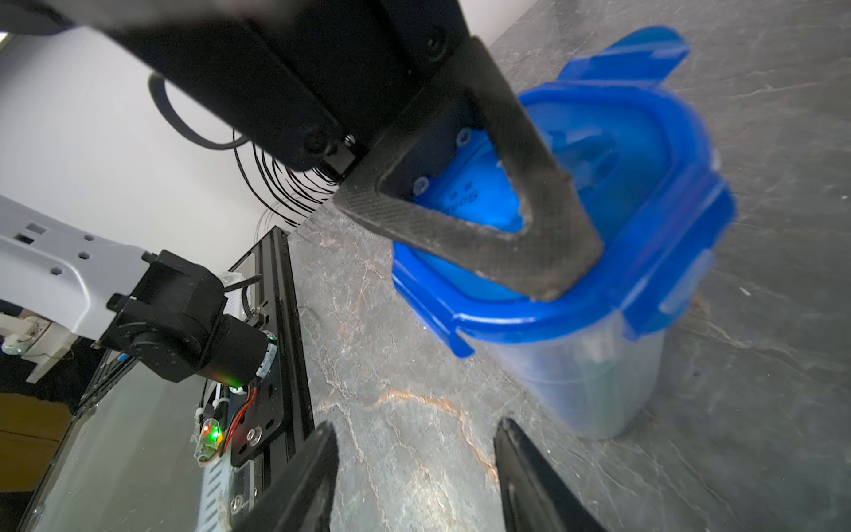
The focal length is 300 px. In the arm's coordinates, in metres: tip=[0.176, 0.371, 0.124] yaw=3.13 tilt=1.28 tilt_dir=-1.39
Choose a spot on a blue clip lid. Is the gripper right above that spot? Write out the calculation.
Blue clip lid: at (645, 184)
Spot straight below the gripper: (525, 492)
Offset right in the image ≈ 0.079 m
Offset up in the image ≈ 0.032 m
Image right, in the arm's axes = (cos(yaw), sin(yaw)) = (cos(3.13), sin(3.13)) = (-1.000, 0.012)
Image up, in the arm's axes = (-sin(yaw), cos(yaw)) = (-0.012, -1.000)
Move = offset right × image right + offset up × image up = 0.079 × (-1.000, 0.012) + 0.032 × (-0.012, -1.000) = (-0.079, -0.031) m
Target = tip + move = (0.176, 0.371) + (-0.079, -0.031) = (0.097, 0.340) m
Length of the move = √((-0.079)² + (-0.031)²) = 0.085 m
Lined up (within 0.02 m)? 0.085 ≥ 0.02, so no
